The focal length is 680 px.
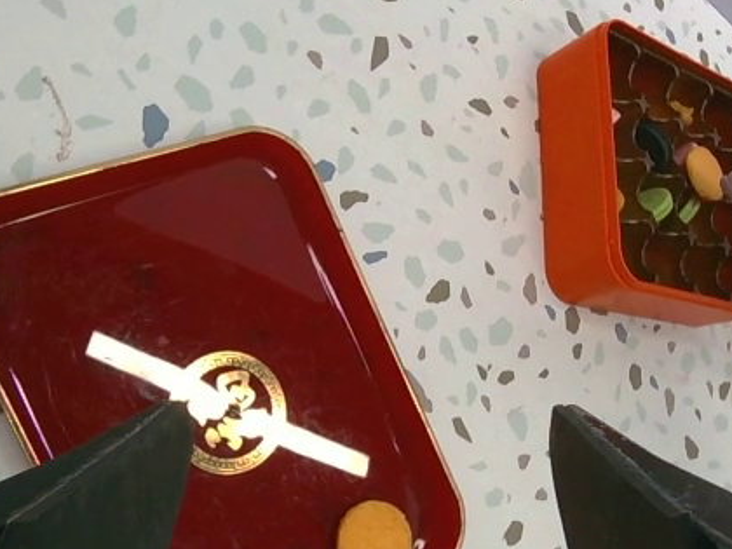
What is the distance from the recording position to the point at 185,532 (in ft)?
0.957

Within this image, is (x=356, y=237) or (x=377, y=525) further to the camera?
(x=356, y=237)

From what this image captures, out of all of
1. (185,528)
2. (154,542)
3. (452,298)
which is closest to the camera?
(154,542)

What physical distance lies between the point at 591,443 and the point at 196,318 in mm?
235

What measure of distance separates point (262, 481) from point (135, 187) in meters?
0.146

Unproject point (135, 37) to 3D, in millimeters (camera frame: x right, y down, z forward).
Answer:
(-109, -112, 333)

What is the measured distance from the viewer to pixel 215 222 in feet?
1.089

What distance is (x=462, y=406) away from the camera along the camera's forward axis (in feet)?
1.263

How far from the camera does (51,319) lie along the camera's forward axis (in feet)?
0.939

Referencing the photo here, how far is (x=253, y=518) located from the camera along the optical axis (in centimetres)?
30.8

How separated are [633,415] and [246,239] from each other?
0.296 meters

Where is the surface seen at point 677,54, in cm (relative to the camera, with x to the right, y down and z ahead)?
(22.1, -15.6, 47.4)

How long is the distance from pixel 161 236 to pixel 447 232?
16.8 cm

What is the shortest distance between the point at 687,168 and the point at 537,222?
0.391 feet

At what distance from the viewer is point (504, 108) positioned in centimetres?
45.6

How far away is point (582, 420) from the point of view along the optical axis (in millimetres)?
123

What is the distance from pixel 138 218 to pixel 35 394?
0.286 ft

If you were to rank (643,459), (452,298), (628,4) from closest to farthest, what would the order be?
(643,459) < (452,298) < (628,4)

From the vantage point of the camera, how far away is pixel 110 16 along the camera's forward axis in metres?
0.329

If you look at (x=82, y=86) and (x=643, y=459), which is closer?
(x=643, y=459)

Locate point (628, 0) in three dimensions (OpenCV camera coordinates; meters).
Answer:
(0.220, -0.229, 0.564)

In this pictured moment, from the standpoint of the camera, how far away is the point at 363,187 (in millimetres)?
382

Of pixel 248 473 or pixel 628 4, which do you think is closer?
pixel 248 473
